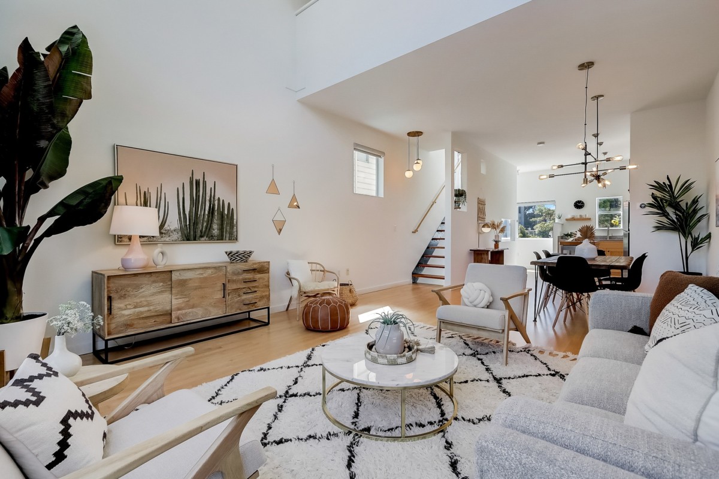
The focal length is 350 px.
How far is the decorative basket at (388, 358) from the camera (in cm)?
208.4
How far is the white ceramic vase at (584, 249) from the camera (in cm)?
515.2
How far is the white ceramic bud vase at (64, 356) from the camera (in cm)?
170.0
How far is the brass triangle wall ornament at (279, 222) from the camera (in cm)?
496.1
